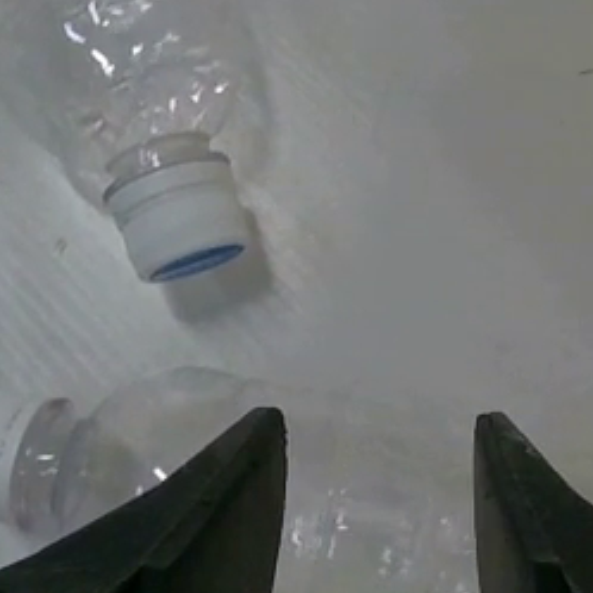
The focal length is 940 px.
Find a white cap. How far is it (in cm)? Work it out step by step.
Position in the image: (182, 222)
Edge pixels: (125, 238), (236, 201)
Apparent size = √((236 − 125)² + (238 − 201)²) = 117 px
Actual size ≈ 2.8 cm
Distance from the camera = focal length × actual size ÷ apparent size = 940 × 2.8 ÷ 117 = 22.5 cm
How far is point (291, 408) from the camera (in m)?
0.260
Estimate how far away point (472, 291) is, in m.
0.269
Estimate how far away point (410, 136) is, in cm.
27.3
